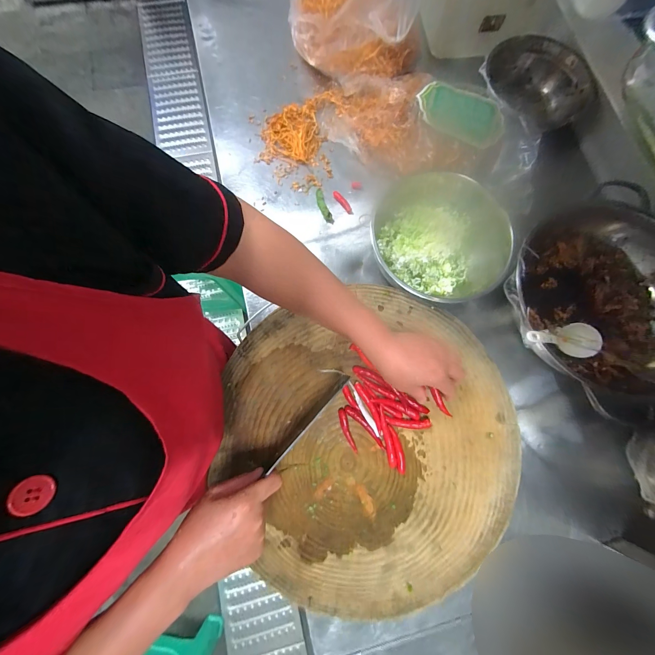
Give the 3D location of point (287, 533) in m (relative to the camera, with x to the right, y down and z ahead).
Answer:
(-0.055, 0.286, 0.389)

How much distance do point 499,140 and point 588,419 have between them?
578mm

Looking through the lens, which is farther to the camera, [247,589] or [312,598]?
[247,589]

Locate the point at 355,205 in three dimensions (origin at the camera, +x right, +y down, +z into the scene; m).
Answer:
(0.058, -0.255, 0.587)

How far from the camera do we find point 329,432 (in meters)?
0.423

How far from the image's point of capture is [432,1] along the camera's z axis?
0.539 m

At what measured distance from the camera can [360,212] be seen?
58.1 cm

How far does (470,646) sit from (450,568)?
168 millimetres

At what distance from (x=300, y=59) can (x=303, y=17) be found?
0.082m

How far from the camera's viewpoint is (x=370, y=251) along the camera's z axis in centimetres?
56.6

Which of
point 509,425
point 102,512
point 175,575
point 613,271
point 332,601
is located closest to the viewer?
point 102,512

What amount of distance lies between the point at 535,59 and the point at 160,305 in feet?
3.022

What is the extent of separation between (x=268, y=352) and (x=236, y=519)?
22.1 cm

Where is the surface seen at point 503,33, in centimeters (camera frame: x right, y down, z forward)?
(39.8, -66.5, 63.2)

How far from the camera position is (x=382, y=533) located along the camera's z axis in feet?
1.293

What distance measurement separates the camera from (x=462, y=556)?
389 mm

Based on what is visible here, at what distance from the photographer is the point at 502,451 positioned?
1.373 ft

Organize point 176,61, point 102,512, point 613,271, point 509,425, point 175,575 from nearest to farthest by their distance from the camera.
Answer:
point 102,512
point 175,575
point 509,425
point 613,271
point 176,61

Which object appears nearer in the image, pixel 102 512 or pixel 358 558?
pixel 102 512

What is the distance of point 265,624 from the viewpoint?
1.102m

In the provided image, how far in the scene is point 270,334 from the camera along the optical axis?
446mm

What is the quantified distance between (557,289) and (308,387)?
0.535 meters

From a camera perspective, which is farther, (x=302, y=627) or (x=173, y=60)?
(x=173, y=60)
